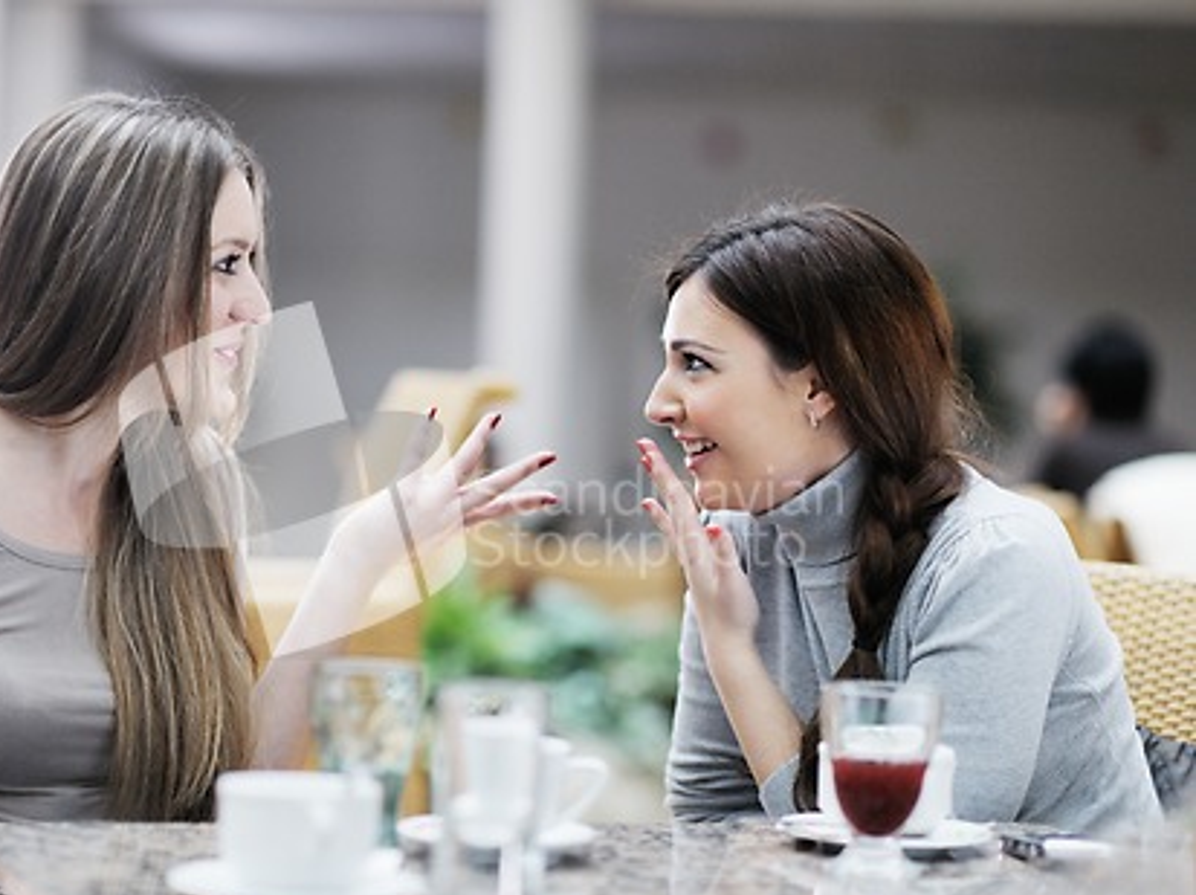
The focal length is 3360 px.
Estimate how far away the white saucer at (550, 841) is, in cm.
202.1
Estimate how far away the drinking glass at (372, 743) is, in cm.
188.0
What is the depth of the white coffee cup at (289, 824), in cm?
183.9
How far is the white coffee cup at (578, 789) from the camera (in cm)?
202.6
